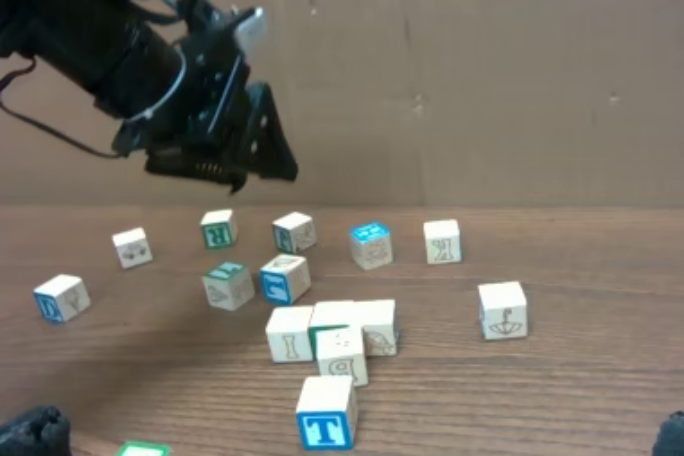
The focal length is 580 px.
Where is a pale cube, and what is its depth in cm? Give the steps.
Location: (61, 293)
Endpoints: (41, 310), (83, 286)
Size in the image = √((83 - 41)² + (310 - 286)²) = 48 px
Physical size ≈ 4.1 cm
Distance from the camera = focal length · physical size / size in the image = 580 · 4.1 / 48 = 49.5 cm
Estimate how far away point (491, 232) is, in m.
0.567
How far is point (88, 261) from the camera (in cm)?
61.9
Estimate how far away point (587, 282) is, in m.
0.467
